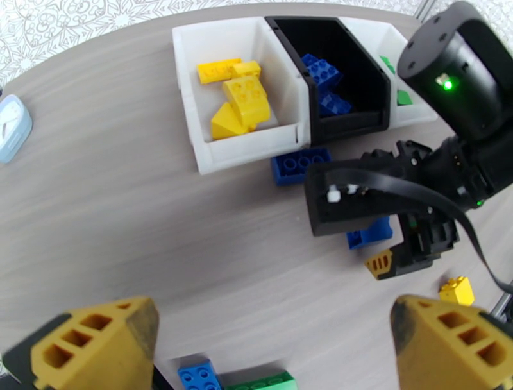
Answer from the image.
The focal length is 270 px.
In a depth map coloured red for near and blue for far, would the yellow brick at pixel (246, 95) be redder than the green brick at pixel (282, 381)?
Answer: no
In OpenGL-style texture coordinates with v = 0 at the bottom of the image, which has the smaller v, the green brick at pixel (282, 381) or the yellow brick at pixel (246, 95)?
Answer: the green brick
